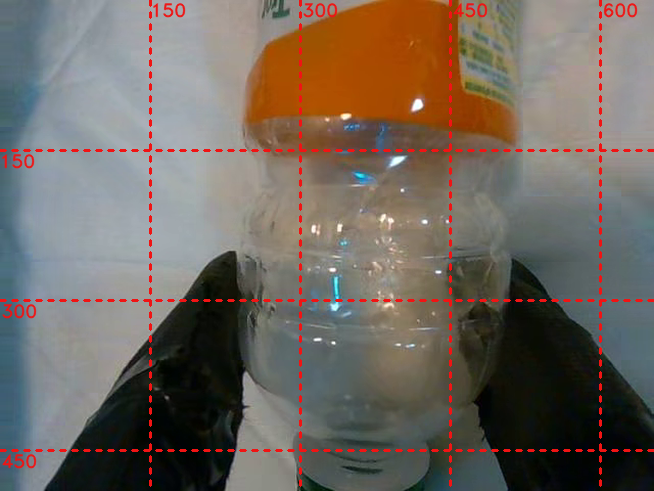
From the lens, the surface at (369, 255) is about 2.7 in away.
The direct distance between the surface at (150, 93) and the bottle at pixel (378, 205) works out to 3.8 in.
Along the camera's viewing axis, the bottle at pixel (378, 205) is 2.7 in out.
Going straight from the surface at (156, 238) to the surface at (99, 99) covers 2.1 in.
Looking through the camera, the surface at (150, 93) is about 5.1 in away.
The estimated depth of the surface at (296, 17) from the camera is 2.6 in.
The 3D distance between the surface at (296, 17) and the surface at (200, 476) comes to 2.9 in.
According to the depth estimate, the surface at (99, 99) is 5.4 in from the camera.
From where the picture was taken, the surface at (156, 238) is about 4.9 in away.
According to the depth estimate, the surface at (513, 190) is 3.4 in from the camera.
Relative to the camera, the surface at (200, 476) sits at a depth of 2.6 in.
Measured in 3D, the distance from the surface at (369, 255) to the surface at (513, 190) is 1.6 in.
